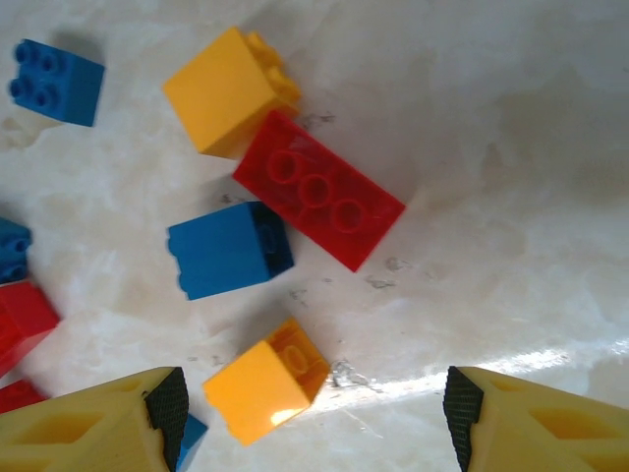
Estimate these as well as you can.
**Question:** What distance along the pointing axis separates the jaws from the blue brick at column 14, row 235? Reply in plain English.
**Answer:** 121 mm forward.

**Question:** Determine how far the end effector tips are from the yellow lego at column 221, row 95. Reply in plain English.
**Answer:** Roughly 109 mm.

**Question:** If I want the fingers aimed exactly at the blue lego at column 55, row 84, how do I shift them without going forward? Reply in plain English.
**Answer:** About 122 mm left and 60 mm up.

**Question:** Measure the sideways offset of the blue brick at column 14, row 235 from the jaws. Reply in plain English.
**Answer:** 164 mm left, roughly.

**Question:** What is the depth gap between the gripper fingertips and the blue lego at column 55, row 84, along the approach direction only? Reply in plain English.
**Answer:** About 125 mm.

